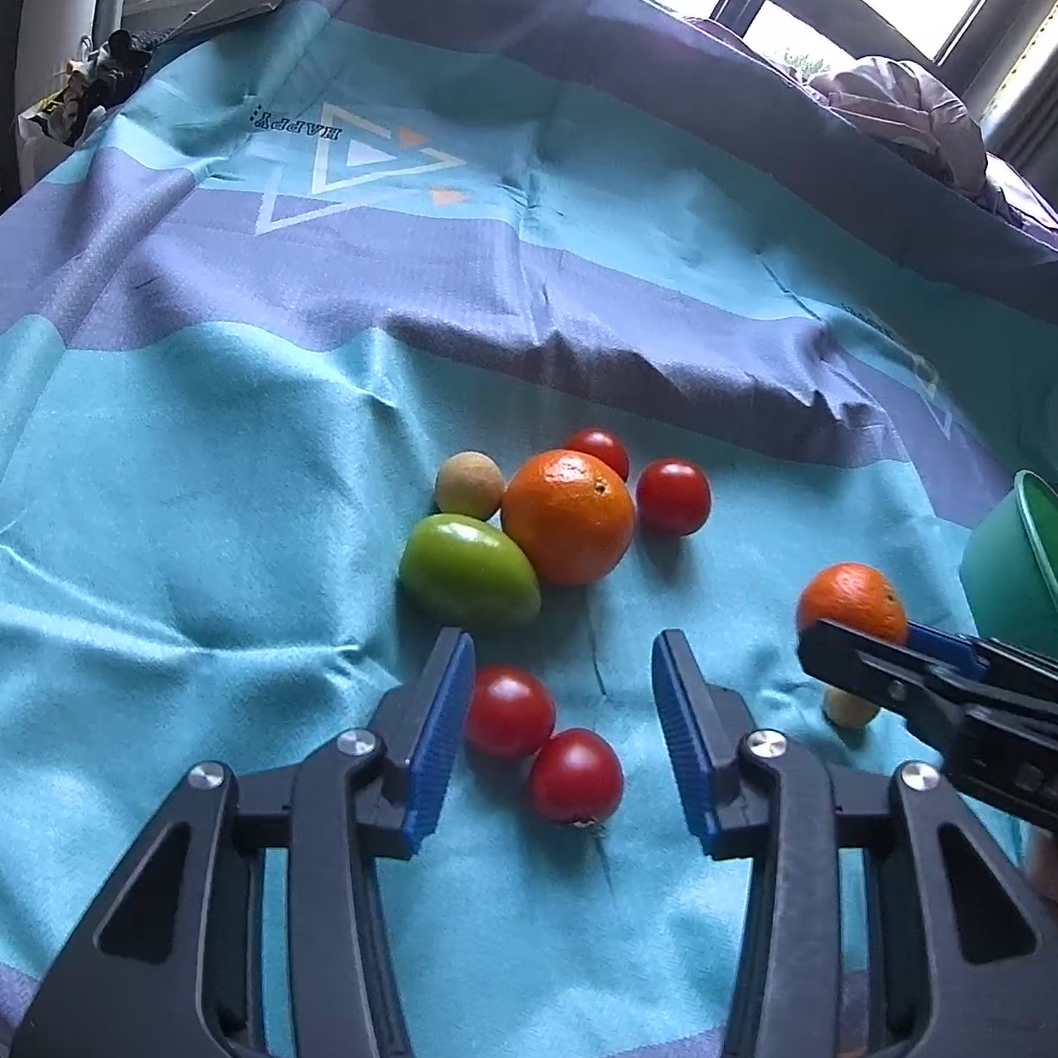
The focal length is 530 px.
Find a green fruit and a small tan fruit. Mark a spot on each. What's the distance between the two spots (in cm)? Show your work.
Green fruit: pixel (458, 568), depth ~ 14.5 cm
Small tan fruit: pixel (467, 480), depth ~ 17.1 cm
Gap across the image ~ 2.7 cm
Depth gap = 17.1 - 14.5 = 2.6 cm
Distance = sqrt(gap across the image**2 + depth gap**2) = sqrt(2.7**2 + 2.6**2) = 3.7 cm
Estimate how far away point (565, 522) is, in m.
0.16
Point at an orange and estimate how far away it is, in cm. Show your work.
Position in the image: (567, 506)
Opposite edges: (528, 460), (611, 569)
Apparent span = sqrt((611 - 528)**2 + (569 - 460)**2) = 137 px
True span ~ 4.4 cm
Distance = focal length * true span / apparent span = 530 * 4.4 / 137 = 17.0 cm
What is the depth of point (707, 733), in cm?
8.2
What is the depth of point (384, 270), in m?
0.24
